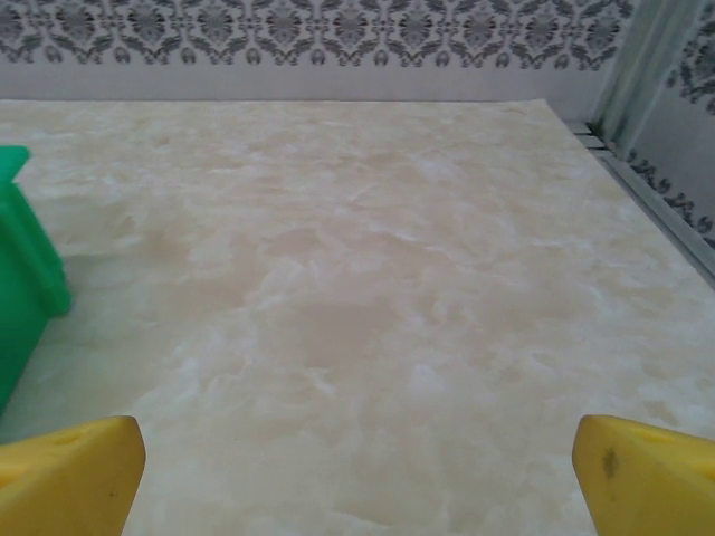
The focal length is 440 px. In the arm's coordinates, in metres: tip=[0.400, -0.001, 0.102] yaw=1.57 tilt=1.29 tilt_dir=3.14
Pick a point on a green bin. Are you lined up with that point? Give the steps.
Green bin: pixel (22, 279)
Going straight down, the gripper lands: below the picture
Error right in the picture ≈ -0.154 m
Error up in the picture ≈ 0.102 m
Picture right, in the arm's axes = (cos(yaw), sin(yaw)) = (cos(1.57), sin(1.57)) = (0.001, 1.000)
Picture up, in the arm's axes = (-sin(yaw), cos(yaw)) = (-1.000, 0.001)
Move = error right · picture right + error up · picture up = -0.154 · (0.001, 1.000) + 0.102 · (-1.000, 0.001) = (-0.102, -0.154) m
Goal = tip + move = (0.400, -0.001) + (-0.102, -0.154) = (0.298, -0.155) m
Length of the move = √((-0.102)² + (-0.154)²) = 0.185 m
Lined up (within 0.02 m)? 0.185 ≥ 0.02, so no
